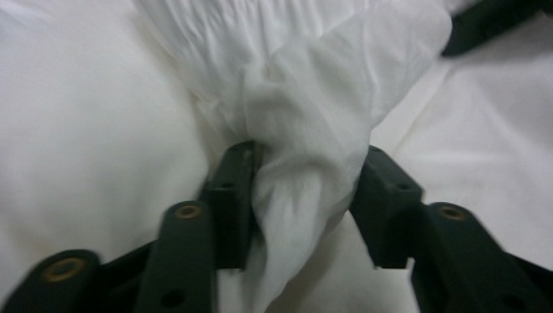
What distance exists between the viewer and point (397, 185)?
75 mm

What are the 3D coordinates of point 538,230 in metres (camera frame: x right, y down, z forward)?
(0.123, 0.035, 0.133)

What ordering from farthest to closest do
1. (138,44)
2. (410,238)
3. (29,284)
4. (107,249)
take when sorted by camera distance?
(138,44) > (107,249) > (410,238) > (29,284)

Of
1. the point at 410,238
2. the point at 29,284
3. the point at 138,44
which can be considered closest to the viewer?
the point at 29,284

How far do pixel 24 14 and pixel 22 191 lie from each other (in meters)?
0.108

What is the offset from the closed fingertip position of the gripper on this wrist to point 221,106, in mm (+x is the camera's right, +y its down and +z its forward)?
(-33, -29, 5)

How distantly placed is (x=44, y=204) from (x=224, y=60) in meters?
0.100

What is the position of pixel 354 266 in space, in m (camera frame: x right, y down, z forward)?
(0.031, 0.045, 0.114)

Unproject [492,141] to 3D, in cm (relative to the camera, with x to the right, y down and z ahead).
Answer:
(11.6, -0.8, 15.1)

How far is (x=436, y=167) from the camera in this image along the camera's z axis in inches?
5.75

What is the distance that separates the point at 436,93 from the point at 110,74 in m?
0.182

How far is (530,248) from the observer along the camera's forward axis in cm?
12.7

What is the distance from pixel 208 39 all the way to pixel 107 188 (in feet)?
0.266

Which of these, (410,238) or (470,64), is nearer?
(410,238)

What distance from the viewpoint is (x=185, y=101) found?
0.462ft

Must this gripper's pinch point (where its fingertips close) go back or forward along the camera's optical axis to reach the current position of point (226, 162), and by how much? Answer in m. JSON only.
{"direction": "back", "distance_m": 0.022}

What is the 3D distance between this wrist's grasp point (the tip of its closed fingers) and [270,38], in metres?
0.058

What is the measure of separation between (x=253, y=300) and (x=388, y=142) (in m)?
0.101

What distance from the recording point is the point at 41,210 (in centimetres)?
12.1

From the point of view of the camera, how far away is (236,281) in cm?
8.5

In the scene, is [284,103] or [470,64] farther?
[470,64]

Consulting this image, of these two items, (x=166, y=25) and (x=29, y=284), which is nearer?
(x=29, y=284)

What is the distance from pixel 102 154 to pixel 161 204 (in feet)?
0.128

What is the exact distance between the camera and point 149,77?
0.152 m

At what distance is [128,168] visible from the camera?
0.439ft

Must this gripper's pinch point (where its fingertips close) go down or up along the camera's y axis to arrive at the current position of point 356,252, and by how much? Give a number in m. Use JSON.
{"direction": "down", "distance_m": 0.031}

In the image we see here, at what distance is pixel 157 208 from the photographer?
5.08 inches
